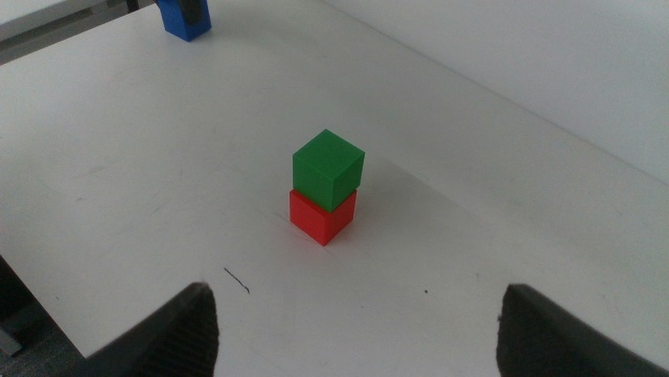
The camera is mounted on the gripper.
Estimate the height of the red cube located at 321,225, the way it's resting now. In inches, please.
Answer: 2.0
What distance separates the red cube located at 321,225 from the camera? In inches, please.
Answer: 18.7
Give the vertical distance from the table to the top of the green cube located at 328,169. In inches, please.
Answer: 4.3
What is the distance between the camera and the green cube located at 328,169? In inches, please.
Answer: 16.7
